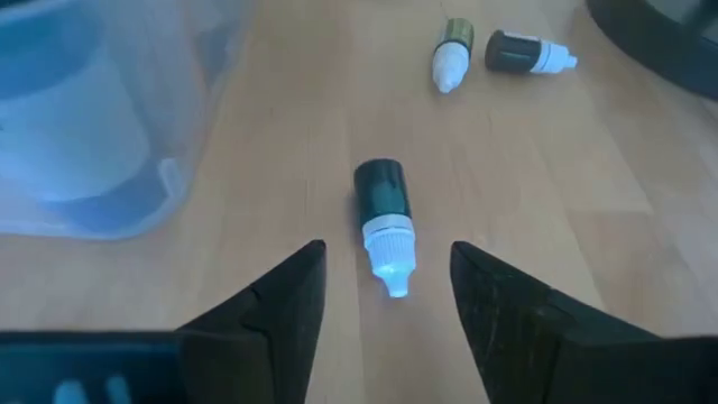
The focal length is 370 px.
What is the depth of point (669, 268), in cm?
14.9
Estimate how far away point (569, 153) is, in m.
0.177
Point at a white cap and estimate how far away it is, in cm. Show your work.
Pixel: (450, 67)
Endpoints: (434, 65), (467, 69)
Apparent span = sqrt((467 - 434)^2 + (69 - 65)^2) = 33 px
Real span ≈ 1.7 cm
Distance from the camera = focal length * real span / apparent span = 370 * 1.7 / 33 = 19.1 cm
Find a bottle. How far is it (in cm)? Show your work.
Pixel: (385, 211)
Endpoints: (375, 159), (399, 296)
Apparent span = sqrt((399 - 375)^2 + (296 - 159)^2) = 139 px
Real span ≈ 5.0 cm
Distance from the camera = focal length * real span / apparent span = 370 * 5.0 / 139 = 13.3 cm
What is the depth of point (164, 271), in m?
0.118
